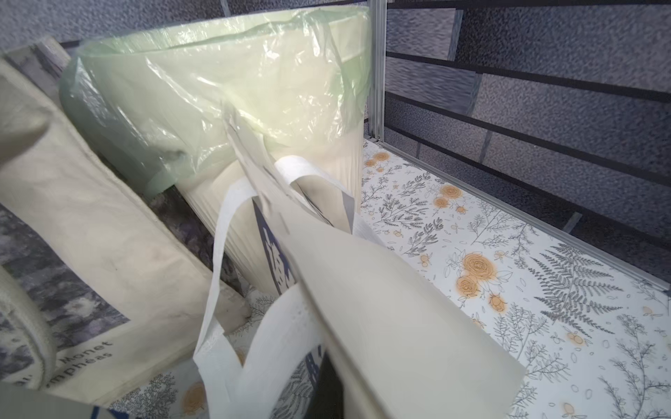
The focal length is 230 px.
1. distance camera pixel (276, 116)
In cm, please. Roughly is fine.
about 16 cm
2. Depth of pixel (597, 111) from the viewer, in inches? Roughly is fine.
about 14 in
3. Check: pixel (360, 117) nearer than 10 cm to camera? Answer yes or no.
no
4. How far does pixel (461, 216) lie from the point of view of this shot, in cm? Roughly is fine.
about 44 cm
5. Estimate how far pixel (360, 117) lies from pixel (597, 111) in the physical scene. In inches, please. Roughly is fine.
about 15 in
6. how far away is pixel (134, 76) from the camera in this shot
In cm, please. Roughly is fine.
about 15 cm
